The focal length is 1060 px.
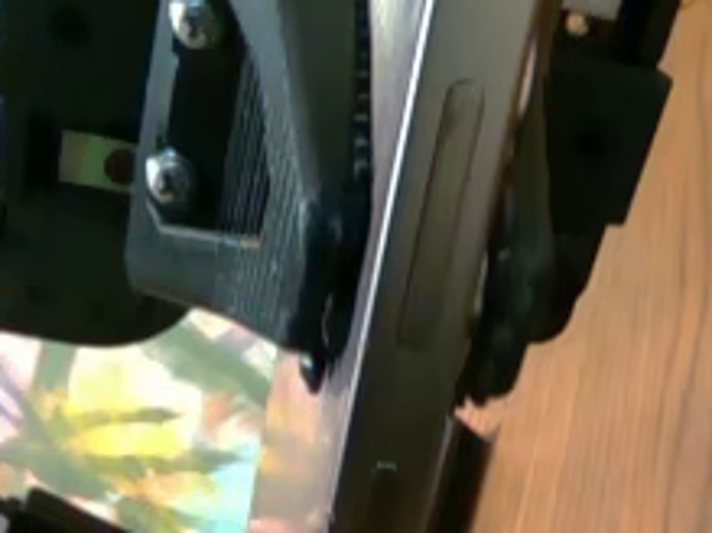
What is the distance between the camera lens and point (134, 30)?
0.157 meters

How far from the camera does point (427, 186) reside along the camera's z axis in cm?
7.6

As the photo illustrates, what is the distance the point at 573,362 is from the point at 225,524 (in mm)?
867

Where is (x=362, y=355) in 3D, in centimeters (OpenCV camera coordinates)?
(0.1, 0.7, 8.0)

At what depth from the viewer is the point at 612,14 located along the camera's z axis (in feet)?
0.562

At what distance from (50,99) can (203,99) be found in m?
0.043

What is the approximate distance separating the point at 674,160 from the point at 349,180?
0.512 metres

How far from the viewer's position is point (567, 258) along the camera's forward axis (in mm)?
178

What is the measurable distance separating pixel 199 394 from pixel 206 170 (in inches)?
42.11

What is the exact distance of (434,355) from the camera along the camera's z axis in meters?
0.080

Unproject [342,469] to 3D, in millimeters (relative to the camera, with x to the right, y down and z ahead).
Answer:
(-1, 16, 82)

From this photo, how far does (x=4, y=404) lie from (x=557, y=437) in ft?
3.087

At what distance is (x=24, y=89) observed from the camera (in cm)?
16.5

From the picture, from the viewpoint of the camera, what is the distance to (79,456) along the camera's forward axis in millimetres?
1281

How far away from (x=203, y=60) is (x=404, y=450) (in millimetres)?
66

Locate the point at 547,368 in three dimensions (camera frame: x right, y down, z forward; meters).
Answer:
(0.097, 0.051, 0.520)

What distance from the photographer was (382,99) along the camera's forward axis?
0.284 feet

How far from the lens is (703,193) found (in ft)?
1.686
